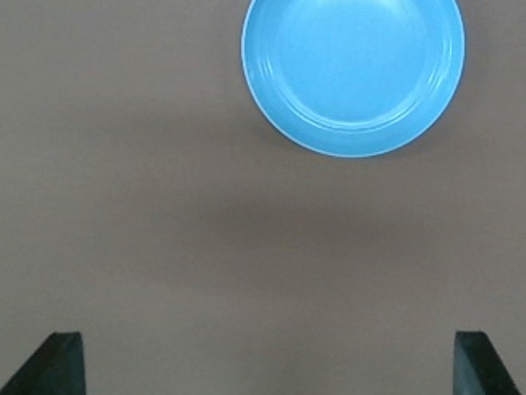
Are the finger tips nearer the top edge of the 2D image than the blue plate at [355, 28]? No.
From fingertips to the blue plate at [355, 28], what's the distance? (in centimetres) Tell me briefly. About 43.0 cm from the blue plate.
